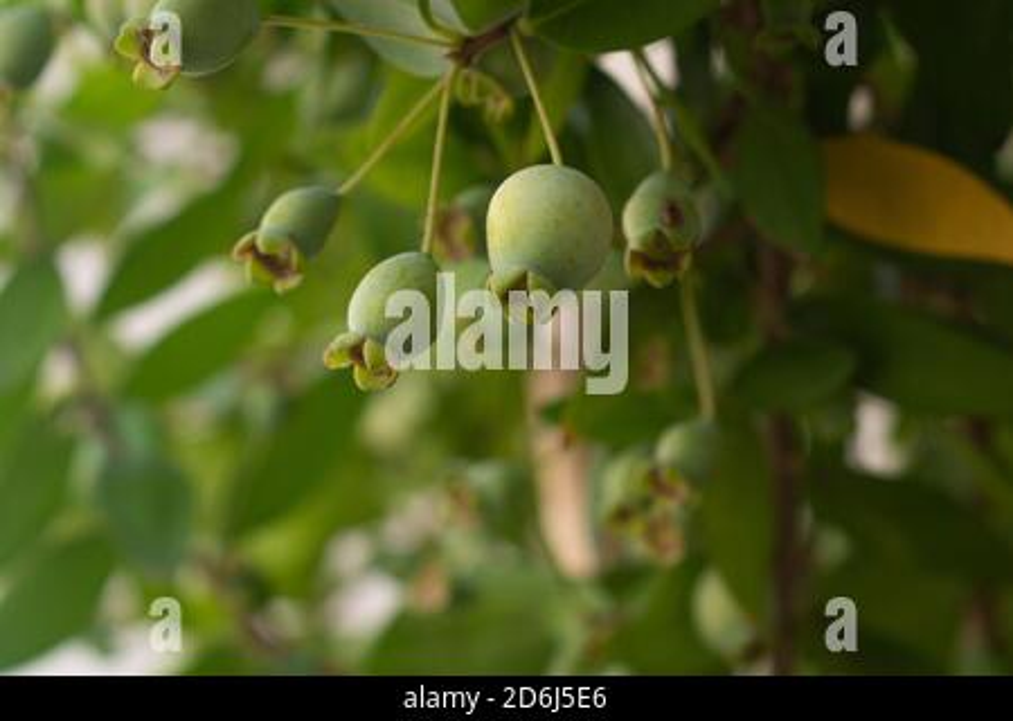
Tell me the width of the myrtle fruit located at [377, 318] in the real world. Answer in mm.
=> about 7 mm
Figure out the length of the myrtle fruit located at [377, 318]. Answer in mm.
=> about 11 mm
What is the direct line distance between the fruit stalk located at [437, 161] and the myrtle fruit located at [377, 318]? Answer in mm.
=> about 16 mm
Tell me the distance between the camera and the myrtle fruit located at [377, 318]. Answer in mm.
=> about 190 mm
Can you tell how far the fruit stalk located at [437, 161] is from the camera? Answer in mm.
=> about 198 mm
